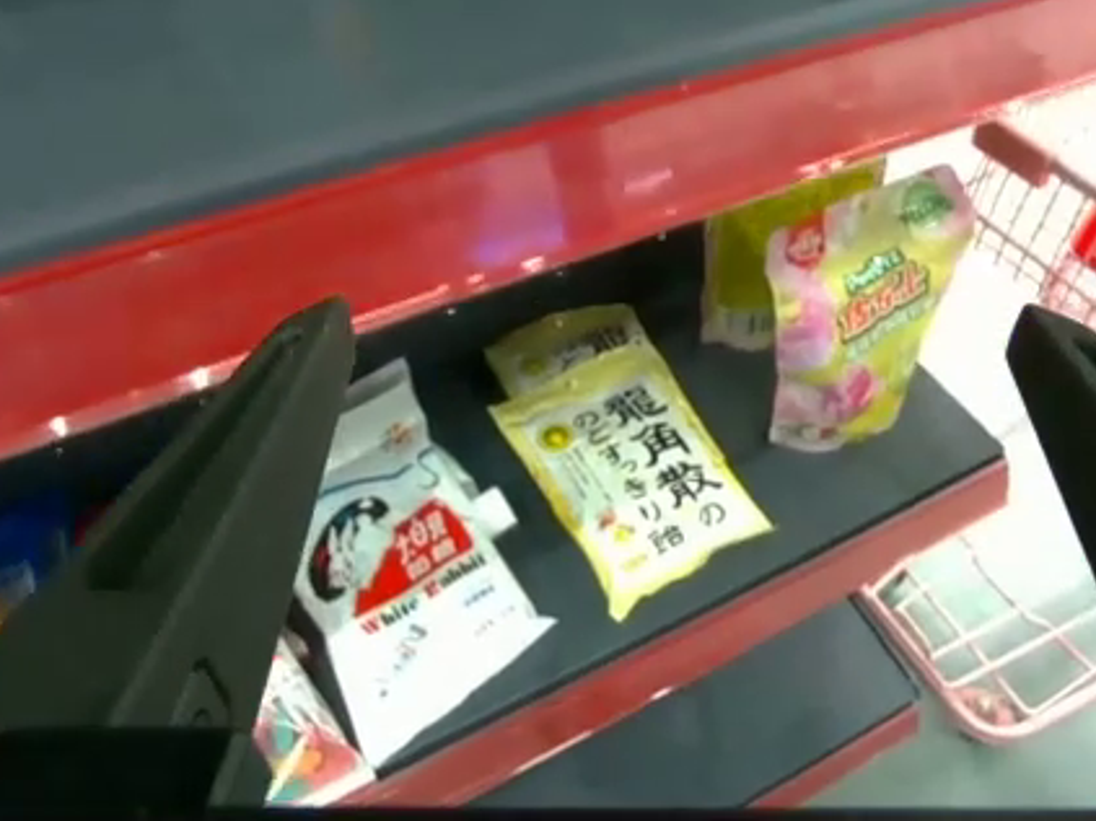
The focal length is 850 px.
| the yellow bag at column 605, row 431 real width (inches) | 5.1 |
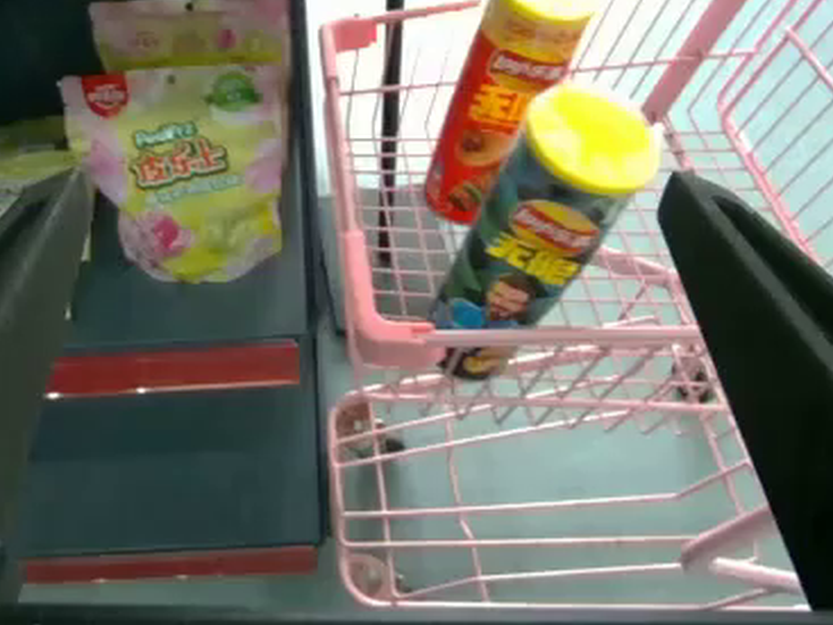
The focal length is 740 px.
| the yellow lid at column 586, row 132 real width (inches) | 2.6 |
